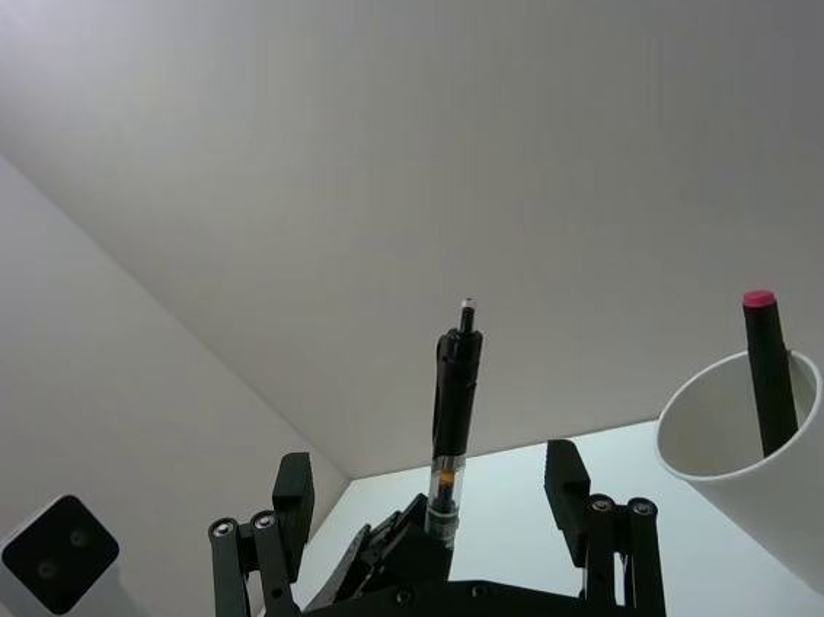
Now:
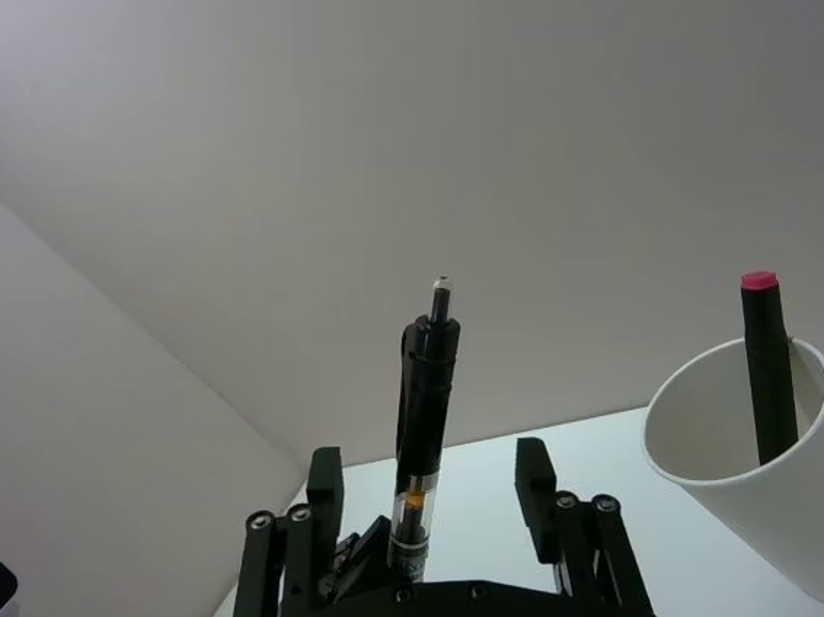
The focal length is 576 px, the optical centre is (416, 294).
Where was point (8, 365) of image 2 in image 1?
[77, 372]
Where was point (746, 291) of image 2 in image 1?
[747, 308]
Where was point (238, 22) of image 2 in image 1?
[292, 66]
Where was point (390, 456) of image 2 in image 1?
[426, 462]
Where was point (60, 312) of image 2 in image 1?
[123, 323]
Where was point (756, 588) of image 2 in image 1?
[766, 584]
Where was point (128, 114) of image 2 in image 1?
[191, 145]
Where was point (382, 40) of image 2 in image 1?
[421, 82]
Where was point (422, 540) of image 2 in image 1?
[453, 511]
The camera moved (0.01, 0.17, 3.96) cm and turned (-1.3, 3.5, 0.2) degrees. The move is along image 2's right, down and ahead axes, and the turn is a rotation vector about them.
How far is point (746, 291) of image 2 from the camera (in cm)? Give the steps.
Same point in image 1: (747, 308)
Lens distortion: small
With the camera's turn undone = (747, 308) rotated by (1.3, -3.5, -0.2) degrees = (702, 294)
Disparity in x = 702 - 746 = -44 px
Pixels from centre = 702 - 416 = 286 px
Depth = (focal length · move right - pixels from centre · move ahead) / disparity = (576 · 0.01 - 286 · 3.96) / (-44) = (5.76 - 1132.56) / (-44) = -1126.8 / (-44) = 25.6 cm
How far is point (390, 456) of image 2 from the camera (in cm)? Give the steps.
Same point in image 1: (426, 462)
Lens distortion: small
With the camera's turn undone = (426, 462) rotated by (1.3, -3.5, -0.2) degrees = (391, 448)
Disparity in y = 448 - 456 = -8 px, too small to triangulate
Depth ≈ 74.6 cm
